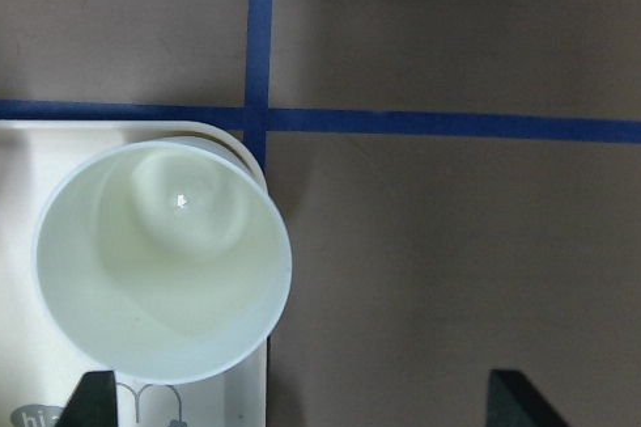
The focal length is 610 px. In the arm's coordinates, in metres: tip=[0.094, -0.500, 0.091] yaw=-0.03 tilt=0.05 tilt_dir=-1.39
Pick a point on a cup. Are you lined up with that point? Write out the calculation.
Cup: pixel (162, 259)
Spot straight below the gripper: (288, 253)
Gap right in the image ≈ -0.055 m
Gap up in the image ≈ -0.001 m
Image right, in the arm's axes = (cos(yaw), sin(yaw)) = (cos(-0.03), sin(-0.03)) = (1.000, -0.030)
Image up, in the arm's axes = (-sin(yaw), cos(yaw)) = (0.030, 1.000)
Move = gap right * image right + gap up * image up = -0.055 * (1.000, -0.030) + (-0.001) * (0.030, 1.000) = (-0.055, 0.001) m
Target = tip + move = (0.094, -0.500) + (-0.055, 0.001) = (0.039, -0.499) m
Distance to move = sqrt((-0.055)^2 + 0.001^2) = 0.055 m
Lined up (within 0.02 m)? 0.055 >= 0.02, so no
